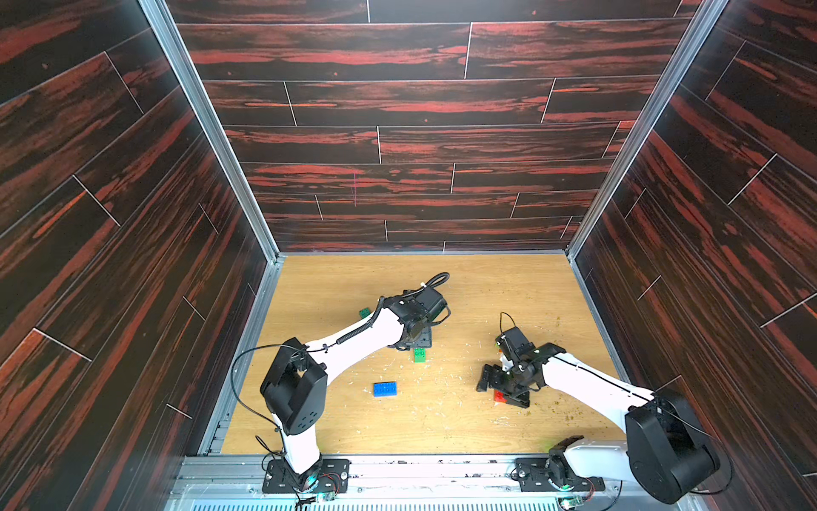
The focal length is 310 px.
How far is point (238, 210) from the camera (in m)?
1.03
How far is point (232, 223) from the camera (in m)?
1.00
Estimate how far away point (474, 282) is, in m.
1.14
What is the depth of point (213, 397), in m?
0.90
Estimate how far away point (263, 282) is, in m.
1.20
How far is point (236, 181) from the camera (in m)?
0.98
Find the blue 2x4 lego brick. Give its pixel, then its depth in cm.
(387, 389), 86.9 cm
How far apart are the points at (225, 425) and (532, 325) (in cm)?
94.8
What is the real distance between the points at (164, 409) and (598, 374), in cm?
91.1
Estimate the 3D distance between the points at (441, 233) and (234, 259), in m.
0.71
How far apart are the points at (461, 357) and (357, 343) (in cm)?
51.1
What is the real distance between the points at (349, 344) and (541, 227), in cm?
94.2
